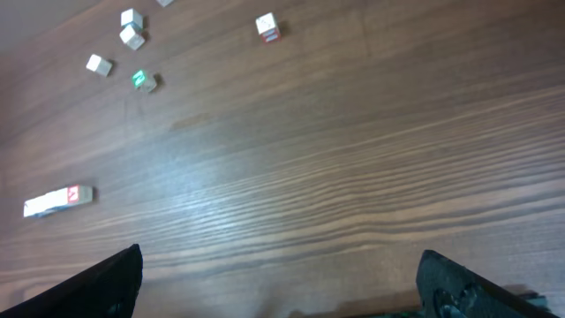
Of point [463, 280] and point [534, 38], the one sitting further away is point [534, 38].
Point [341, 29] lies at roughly 46.7 cm from the camera.
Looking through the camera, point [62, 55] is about 68.3 cm away.
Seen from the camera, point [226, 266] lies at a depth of 44.9 cm.
